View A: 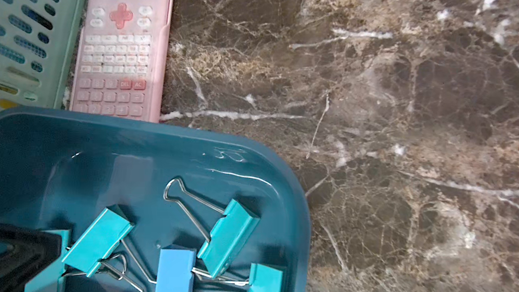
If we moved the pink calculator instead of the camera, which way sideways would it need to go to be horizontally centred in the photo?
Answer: right
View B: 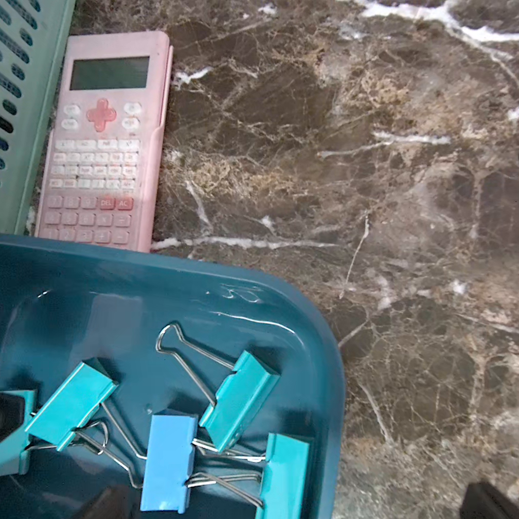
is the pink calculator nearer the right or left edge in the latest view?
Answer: left
